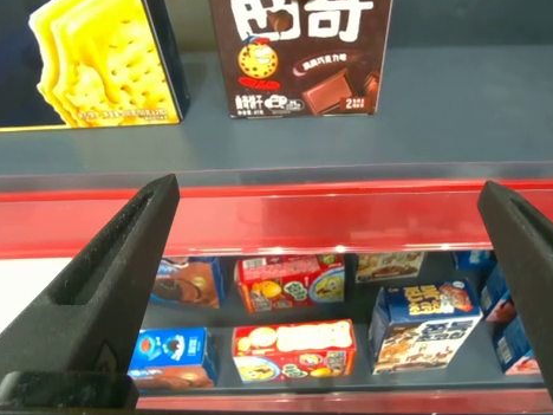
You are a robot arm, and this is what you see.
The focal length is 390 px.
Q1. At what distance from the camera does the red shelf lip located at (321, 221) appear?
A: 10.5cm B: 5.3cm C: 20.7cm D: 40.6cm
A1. C: 20.7cm

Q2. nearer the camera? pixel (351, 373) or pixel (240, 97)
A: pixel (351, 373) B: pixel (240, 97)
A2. B: pixel (240, 97)

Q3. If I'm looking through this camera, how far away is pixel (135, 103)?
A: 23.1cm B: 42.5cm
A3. A: 23.1cm

